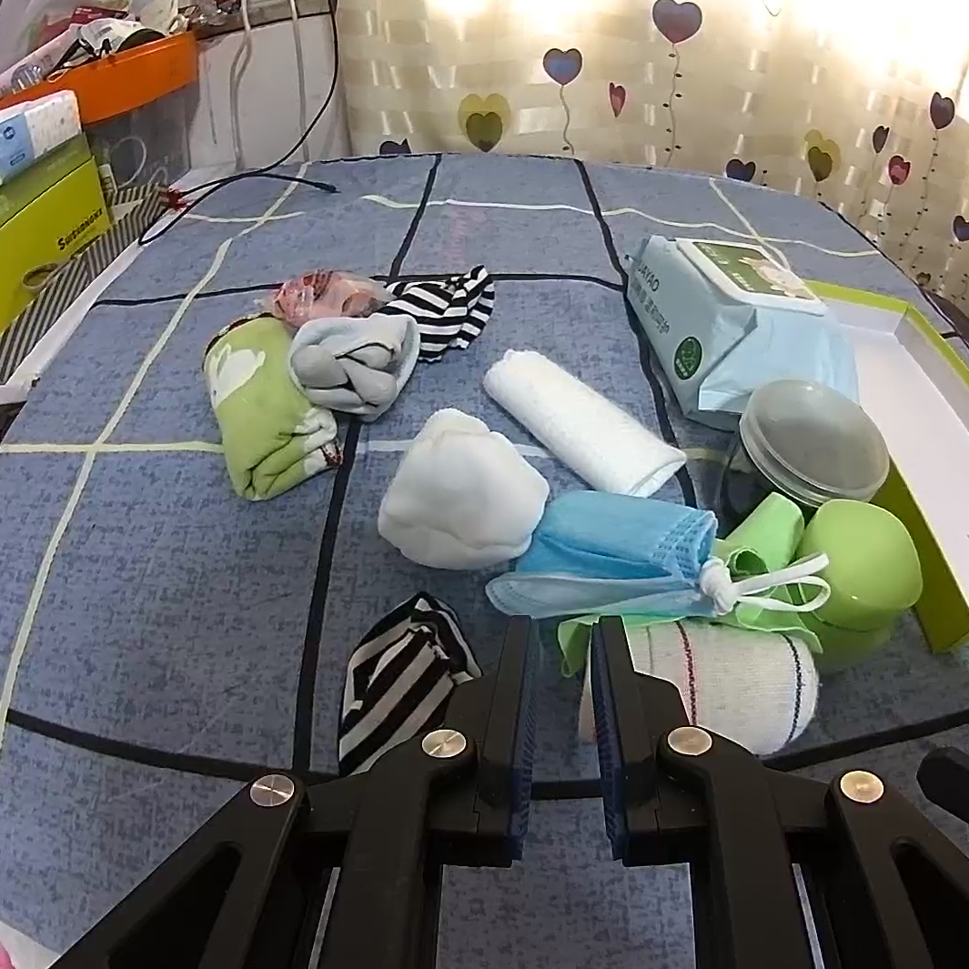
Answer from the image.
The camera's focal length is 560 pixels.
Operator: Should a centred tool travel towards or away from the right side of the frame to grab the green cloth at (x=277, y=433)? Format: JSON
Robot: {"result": "away from"}
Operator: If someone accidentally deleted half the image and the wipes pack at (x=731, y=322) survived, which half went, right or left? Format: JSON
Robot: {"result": "left"}
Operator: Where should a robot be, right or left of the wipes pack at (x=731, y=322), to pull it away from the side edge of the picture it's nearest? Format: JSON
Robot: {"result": "left"}
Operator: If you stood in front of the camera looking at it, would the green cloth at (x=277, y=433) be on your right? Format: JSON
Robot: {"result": "yes"}
